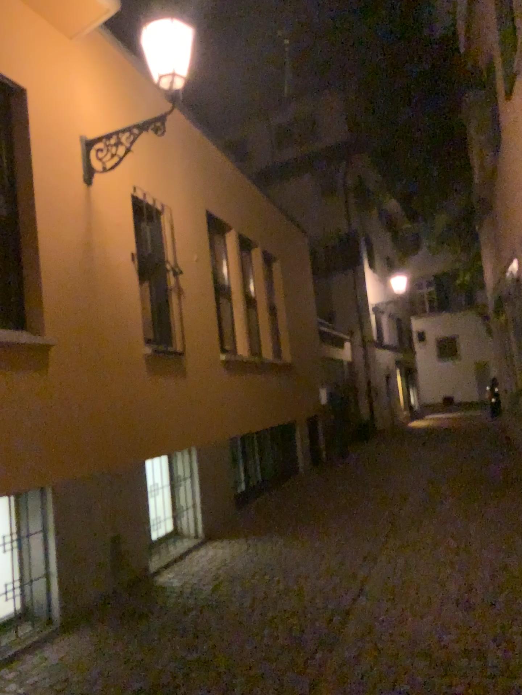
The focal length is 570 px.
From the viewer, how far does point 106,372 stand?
16.1 ft

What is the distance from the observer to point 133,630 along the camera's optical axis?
382 centimetres

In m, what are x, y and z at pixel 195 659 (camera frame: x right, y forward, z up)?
(-0.39, 3.49, -1.96)

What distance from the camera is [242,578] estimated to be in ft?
15.1

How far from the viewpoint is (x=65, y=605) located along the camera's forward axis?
13.7 ft

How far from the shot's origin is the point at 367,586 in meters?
4.37

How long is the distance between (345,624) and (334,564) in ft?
3.88

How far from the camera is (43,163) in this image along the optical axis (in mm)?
4660

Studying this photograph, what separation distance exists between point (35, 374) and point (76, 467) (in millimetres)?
809

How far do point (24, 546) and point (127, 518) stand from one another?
109 centimetres

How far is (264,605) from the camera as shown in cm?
401

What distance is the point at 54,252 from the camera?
14.9 ft

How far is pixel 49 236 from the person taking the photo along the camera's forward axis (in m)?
4.54

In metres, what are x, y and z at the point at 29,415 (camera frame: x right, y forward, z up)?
(-1.64, 4.07, -0.54)

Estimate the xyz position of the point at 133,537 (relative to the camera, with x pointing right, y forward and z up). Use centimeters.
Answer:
(-110, 497, -172)
